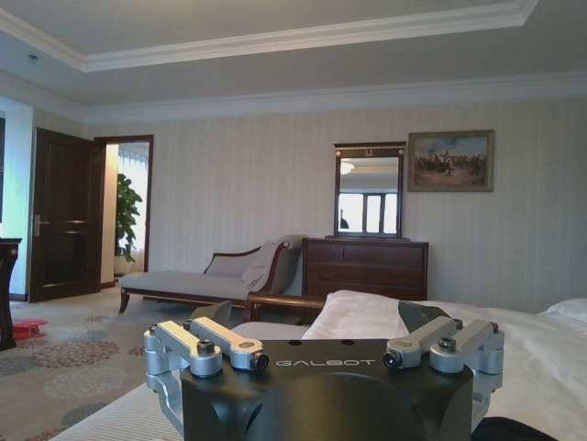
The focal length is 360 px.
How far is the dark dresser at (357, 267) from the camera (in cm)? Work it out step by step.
Actual span ≈ 112.0 cm
Edges: (303, 265), (427, 270)
Apparent span = √((427 - 303)² + (270 - 265)²) = 124 px
Depth = focal length · actual span / apparent span = 360 · 112.0 / 124 = 325.2 cm
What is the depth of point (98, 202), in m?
4.63
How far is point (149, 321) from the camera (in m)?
3.43
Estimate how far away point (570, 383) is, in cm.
83.0
